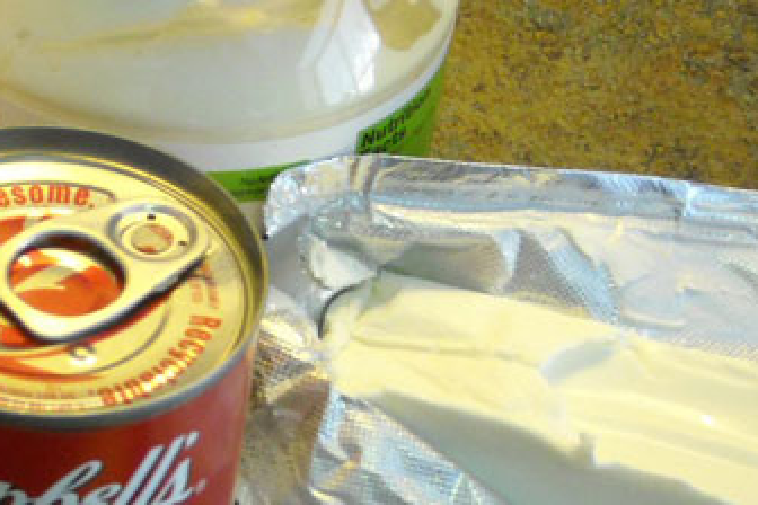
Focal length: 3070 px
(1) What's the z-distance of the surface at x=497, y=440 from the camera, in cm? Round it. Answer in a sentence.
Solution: The distance between the camera and the surface at x=497, y=440 comes out to 52 centimetres.
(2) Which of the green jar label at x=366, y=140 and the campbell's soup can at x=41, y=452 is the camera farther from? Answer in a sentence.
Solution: Given the green jar label at x=366, y=140 and the campbell's soup can at x=41, y=452, the farther one from the lens is the green jar label.
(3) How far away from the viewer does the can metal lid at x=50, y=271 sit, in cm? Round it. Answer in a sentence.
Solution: Seen from the camera, the can metal lid at x=50, y=271 lies at a depth of 48 centimetres.
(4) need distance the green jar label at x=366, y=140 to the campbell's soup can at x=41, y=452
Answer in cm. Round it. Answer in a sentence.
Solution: The direct distance between the green jar label at x=366, y=140 and the campbell's soup can at x=41, y=452 works out to 10 centimetres.
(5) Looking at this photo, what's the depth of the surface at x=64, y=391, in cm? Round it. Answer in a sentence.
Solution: The z-distance from the camera to the surface at x=64, y=391 is 47 centimetres.
